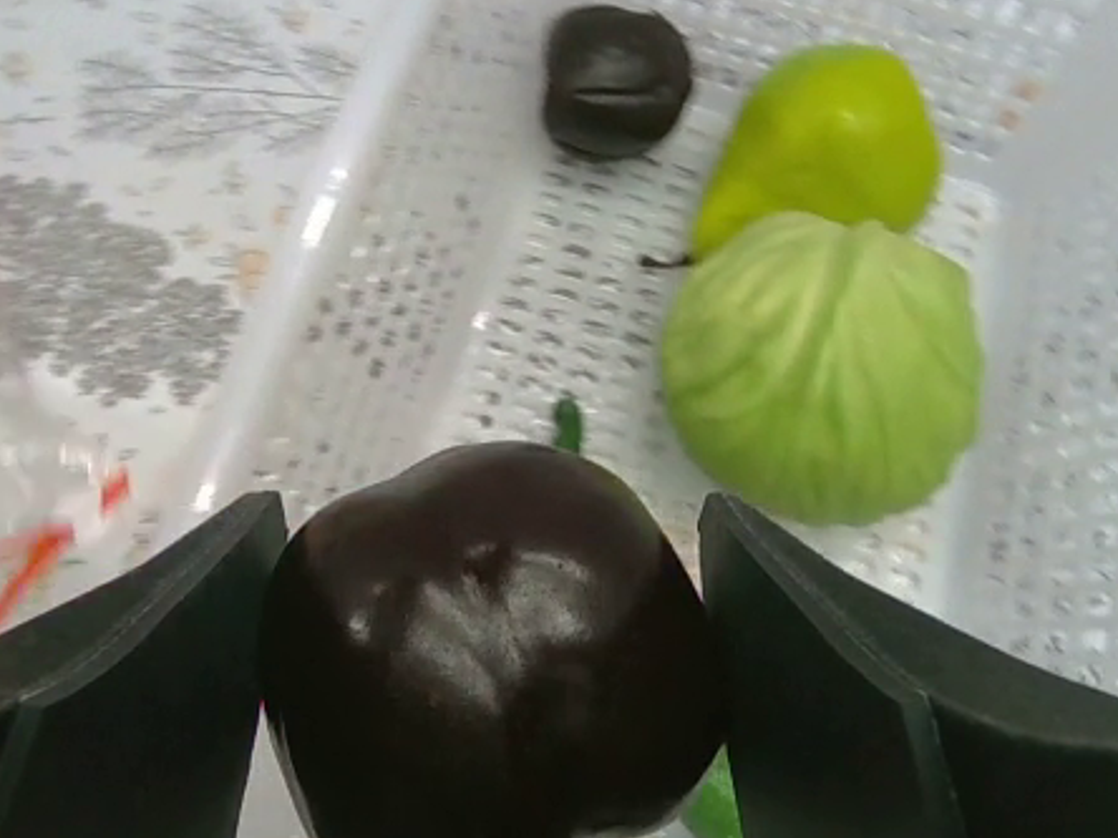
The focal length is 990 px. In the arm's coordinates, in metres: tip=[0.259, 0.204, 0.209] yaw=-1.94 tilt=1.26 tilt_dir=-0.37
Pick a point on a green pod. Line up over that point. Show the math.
Green pod: pixel (716, 816)
Spot straight below the gripper: (492, 520)
Error right in the image ≈ 0.066 m
Error up in the image ≈ -0.045 m
Image right, in the arm's axes = (cos(yaw), sin(yaw)) = (cos(-1.94), sin(-1.94)) = (-0.361, -0.933)
Image up, in the arm's axes = (-sin(yaw), cos(yaw)) = (0.933, -0.361)
Move = error right × image right + error up × image up = 0.066 × (-0.361, -0.933) + (-0.045) × (0.933, -0.361) = (-0.066, -0.045) m
New position = tip + move = (0.259, 0.204) + (-0.066, -0.045) = (0.193, 0.159) m
Length of the move = √((-0.066)² + (-0.045)²) = 0.080 m
Lined up to begin with (within 0.02 m)? 0.080 ≥ 0.02, so no
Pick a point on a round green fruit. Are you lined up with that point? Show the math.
Round green fruit: pixel (822, 361)
Spot straight below the gripper: (492, 520)
Error right in the image ≈ 0.091 m
Error up in the image ≈ 0.074 m
Image right, in the arm's axes = (cos(yaw), sin(yaw)) = (cos(-1.94), sin(-1.94)) = (-0.361, -0.933)
Image up, in the arm's axes = (-sin(yaw), cos(yaw)) = (0.933, -0.361)
Move = error right × image right + error up × image up = 0.091 × (-0.361, -0.933) + 0.074 × (0.933, -0.361) = (0.036, -0.112) m
New position = tip + move = (0.259, 0.204) + (0.036, -0.112) = (0.295, 0.092) m
Length of the move = √(0.036² + (-0.112)²) = 0.118 m
Lined up (within 0.02 m)? 0.118 ≥ 0.02, so no
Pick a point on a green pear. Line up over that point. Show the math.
Green pear: pixel (832, 142)
Spot straight below the gripper: (492, 520)
Error right in the image ≈ 0.110 m
Error up in the image ≈ 0.160 m
Image right, in the arm's axes = (cos(yaw), sin(yaw)) = (cos(-1.94), sin(-1.94)) = (-0.361, -0.933)
Image up, in the arm's axes = (-sin(yaw), cos(yaw)) = (0.933, -0.361)
Move = error right × image right + error up × image up = 0.110 × (-0.361, -0.933) + 0.160 × (0.933, -0.361) = (0.110, -0.160) m
New position = tip + move = (0.259, 0.204) + (0.110, -0.160) = (0.369, 0.044) m
Length of the move = √(0.110² + (-0.160)²) = 0.194 m
Lined up to begin with (within 0.02 m)? 0.194 ≥ 0.02, so no
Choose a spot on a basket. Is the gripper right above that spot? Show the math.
Basket: pixel (454, 257)
Spot straight below the gripper: (492, 520)
Error right in the image ≈ -0.016 m
Error up in the image ≈ 0.136 m
Image right, in the arm's axes = (cos(yaw), sin(yaw)) = (cos(-1.94), sin(-1.94)) = (-0.361, -0.933)
Image up, in the arm's axes = (-sin(yaw), cos(yaw)) = (0.933, -0.361)
Move = error right × image right + error up × image up = -0.016 × (-0.361, -0.933) + 0.136 × (0.933, -0.361) = (0.133, -0.034) m
New position = tip + move = (0.259, 0.204) + (0.133, -0.034) = (0.392, 0.170) m
Length of the move = √(0.133² + (-0.034)²) = 0.137 m
Lined up (within 0.02 m)? 0.137 ≥ 0.02, so no
